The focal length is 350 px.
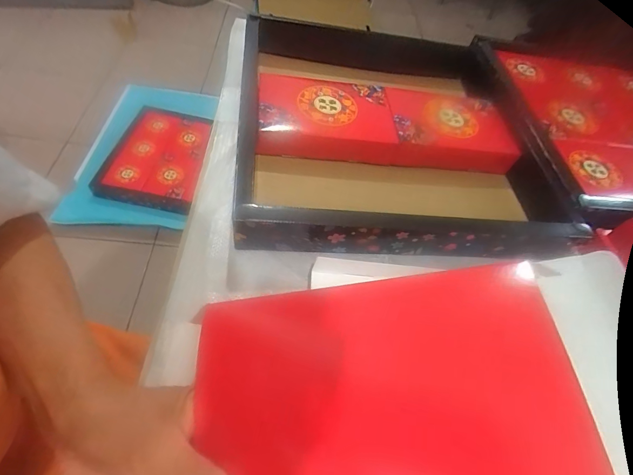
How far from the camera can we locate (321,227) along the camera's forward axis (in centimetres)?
36.2

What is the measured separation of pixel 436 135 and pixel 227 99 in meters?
0.328

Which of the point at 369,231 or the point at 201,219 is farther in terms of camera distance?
the point at 201,219

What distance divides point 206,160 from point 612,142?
65.0 centimetres

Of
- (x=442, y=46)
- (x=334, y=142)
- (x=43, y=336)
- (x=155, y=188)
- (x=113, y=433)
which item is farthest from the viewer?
(x=155, y=188)

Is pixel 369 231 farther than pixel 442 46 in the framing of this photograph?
No

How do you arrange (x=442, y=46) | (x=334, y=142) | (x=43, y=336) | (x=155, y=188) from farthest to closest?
(x=155, y=188) > (x=442, y=46) > (x=334, y=142) > (x=43, y=336)

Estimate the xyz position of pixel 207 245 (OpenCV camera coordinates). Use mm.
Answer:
(-125, 10, 399)

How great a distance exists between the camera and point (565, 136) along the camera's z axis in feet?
1.850

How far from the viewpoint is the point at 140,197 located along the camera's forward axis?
1168 millimetres

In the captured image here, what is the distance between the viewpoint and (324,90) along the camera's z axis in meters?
0.511

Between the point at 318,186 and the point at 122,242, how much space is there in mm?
859

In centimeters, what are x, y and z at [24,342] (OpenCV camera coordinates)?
(-17.9, 6.4, 21.4)

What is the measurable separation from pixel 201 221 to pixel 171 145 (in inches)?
41.04

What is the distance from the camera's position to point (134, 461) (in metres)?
0.172

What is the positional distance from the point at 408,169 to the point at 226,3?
1.964 metres

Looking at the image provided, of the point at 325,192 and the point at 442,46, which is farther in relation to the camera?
the point at 442,46

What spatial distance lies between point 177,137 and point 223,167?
1.008m

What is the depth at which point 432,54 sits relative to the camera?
0.645m

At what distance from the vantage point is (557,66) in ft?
2.321

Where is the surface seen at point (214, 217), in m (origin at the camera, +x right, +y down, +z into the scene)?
(-0.122, -0.024, 0.418)

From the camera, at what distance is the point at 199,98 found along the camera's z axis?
1.484 metres

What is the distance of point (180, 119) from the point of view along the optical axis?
1392mm
